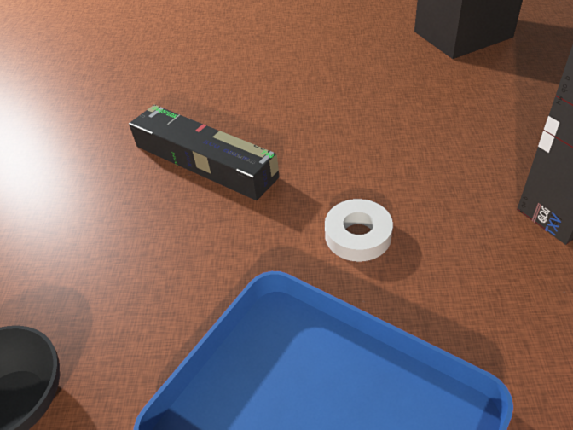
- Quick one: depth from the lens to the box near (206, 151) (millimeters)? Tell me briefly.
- The box near (206, 151) is at a depth of 625 mm.
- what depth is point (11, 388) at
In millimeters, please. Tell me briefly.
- Point (11, 388) appears at a camera distance of 480 mm.
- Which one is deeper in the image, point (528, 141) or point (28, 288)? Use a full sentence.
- Of point (28, 288) and point (528, 141), the one sitting further away is point (528, 141).
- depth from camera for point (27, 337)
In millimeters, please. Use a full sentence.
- From the viewpoint of this photo, point (27, 337) is 484 mm away.
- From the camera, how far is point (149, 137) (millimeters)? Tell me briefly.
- Looking through the camera, point (149, 137) is about 666 mm away.
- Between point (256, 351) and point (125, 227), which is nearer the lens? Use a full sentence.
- In the depth comparison of point (125, 227) and point (256, 351), the closer one is point (256, 351).
